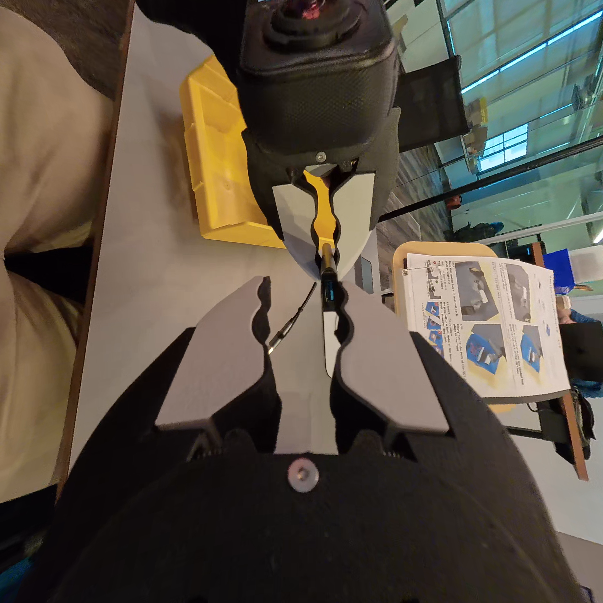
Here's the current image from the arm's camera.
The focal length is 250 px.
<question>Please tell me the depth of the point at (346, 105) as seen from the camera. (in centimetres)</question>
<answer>Around 6.5 centimeters.</answer>
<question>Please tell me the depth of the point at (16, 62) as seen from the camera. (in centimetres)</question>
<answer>Around 23.0 centimeters.</answer>
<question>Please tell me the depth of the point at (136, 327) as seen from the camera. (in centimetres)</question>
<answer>Around 28.4 centimeters.</answer>
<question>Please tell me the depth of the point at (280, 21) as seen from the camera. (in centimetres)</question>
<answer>Around 6.3 centimeters.</answer>
